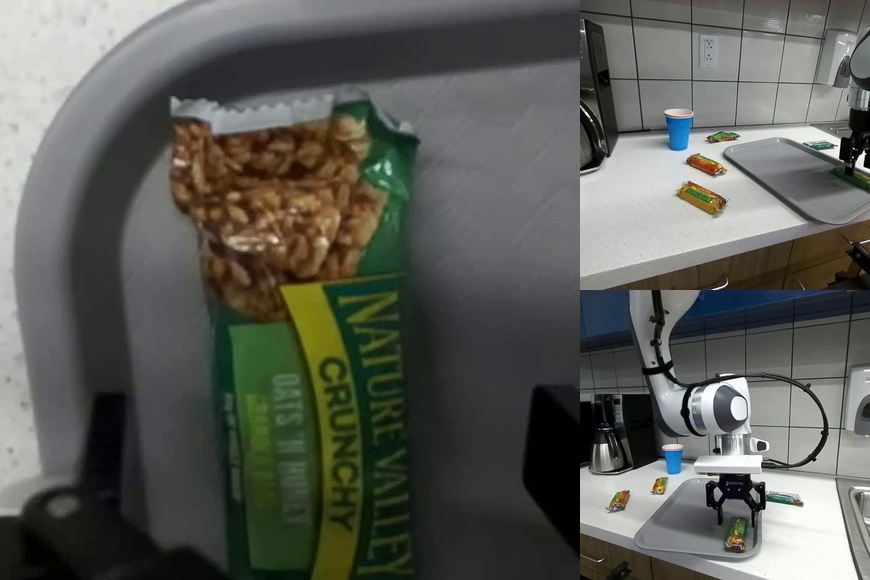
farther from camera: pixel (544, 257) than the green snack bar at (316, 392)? yes
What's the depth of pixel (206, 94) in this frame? 17.6 cm
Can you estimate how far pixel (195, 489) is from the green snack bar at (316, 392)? 4.7 cm
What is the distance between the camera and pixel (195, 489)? 19.9 cm
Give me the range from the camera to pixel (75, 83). 18.4 cm
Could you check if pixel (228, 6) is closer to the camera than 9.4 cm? no
